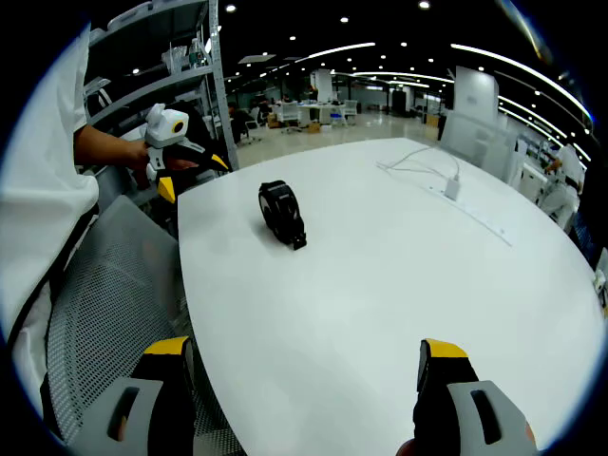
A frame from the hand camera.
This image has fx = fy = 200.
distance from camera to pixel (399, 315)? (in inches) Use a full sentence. Along the camera's viewing axis, pixel (399, 315) is 8.1 inches out.
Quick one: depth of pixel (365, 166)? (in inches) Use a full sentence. The distance from the camera to pixel (365, 166) is 20.0 inches.
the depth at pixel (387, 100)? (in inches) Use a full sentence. The estimated depth of pixel (387, 100) from the camera is 172.7 inches.
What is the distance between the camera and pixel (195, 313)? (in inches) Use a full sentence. The depth of pixel (195, 313) is 8.8 inches.
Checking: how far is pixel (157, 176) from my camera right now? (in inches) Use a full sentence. From the lens, pixel (157, 176) is about 10.7 inches away.
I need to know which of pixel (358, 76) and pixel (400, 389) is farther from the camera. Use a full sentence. Comparing pixel (400, 389) and pixel (358, 76), the more distant object is pixel (358, 76).
